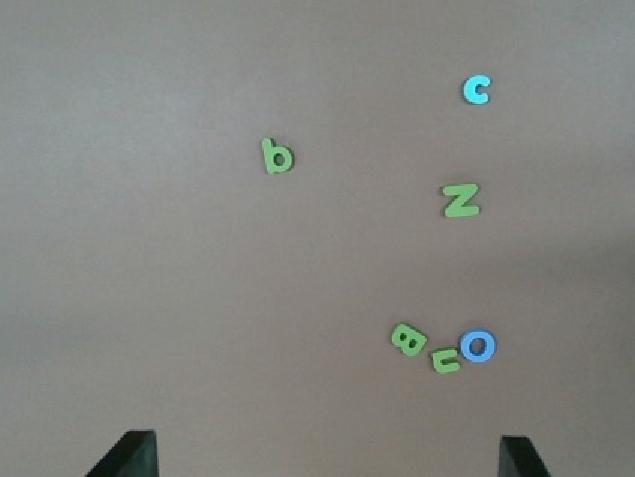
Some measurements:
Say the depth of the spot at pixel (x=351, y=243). approximately 55.7 centimetres
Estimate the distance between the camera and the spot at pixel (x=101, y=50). approximately 54.6 centimetres
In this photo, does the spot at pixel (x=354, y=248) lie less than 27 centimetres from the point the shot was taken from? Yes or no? no
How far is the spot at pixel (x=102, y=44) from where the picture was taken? approximately 54.4 centimetres
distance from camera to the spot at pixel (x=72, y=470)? approximately 62.4 centimetres
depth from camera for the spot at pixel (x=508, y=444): approximately 13.8 centimetres
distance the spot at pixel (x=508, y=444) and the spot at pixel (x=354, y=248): approximately 42.2 centimetres
